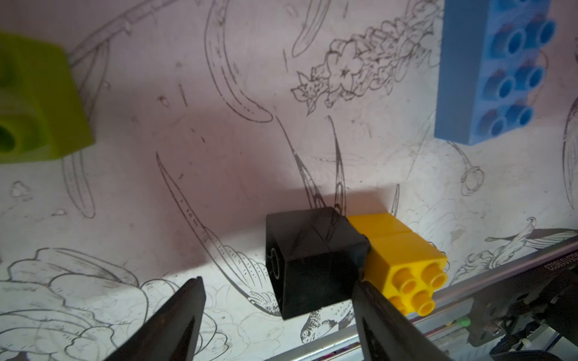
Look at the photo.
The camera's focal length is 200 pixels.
can u tell if the black brick at column 309, row 262 is left or right of gripper
right
How far apart are the fingertips and the yellow brick at column 403, row 259?
approx. 2.3 inches
